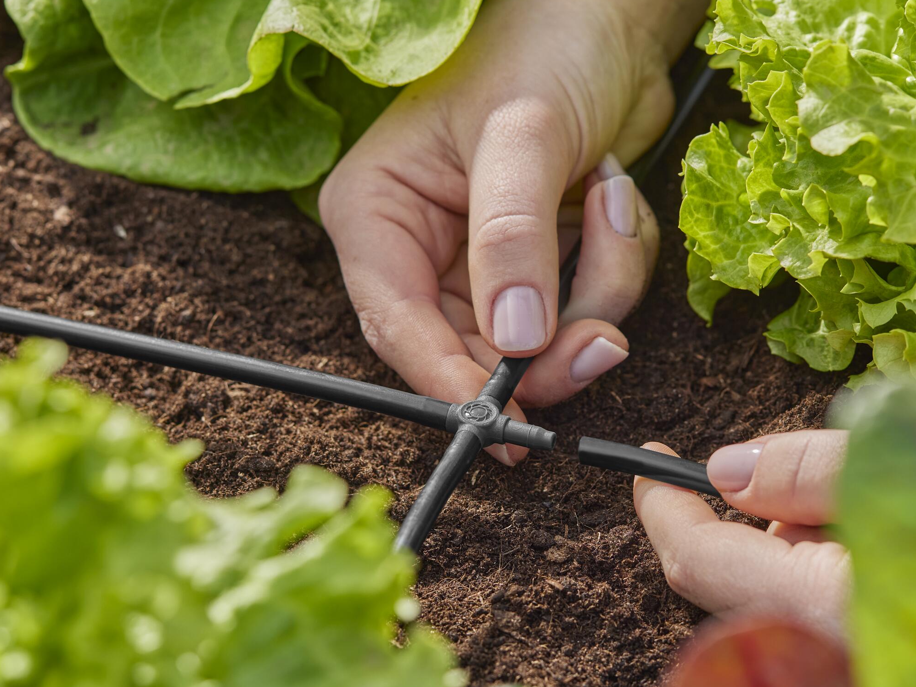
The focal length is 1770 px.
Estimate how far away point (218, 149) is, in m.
0.83
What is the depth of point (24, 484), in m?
0.46
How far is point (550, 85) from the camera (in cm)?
77.0
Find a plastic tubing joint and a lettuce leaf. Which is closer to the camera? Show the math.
Plastic tubing joint: at (494, 425), depth: about 69.7 cm
Lettuce leaf: at (144, 123), depth: about 84.0 cm
Depths: 69.7 < 84.0
Closer to the camera: plastic tubing joint
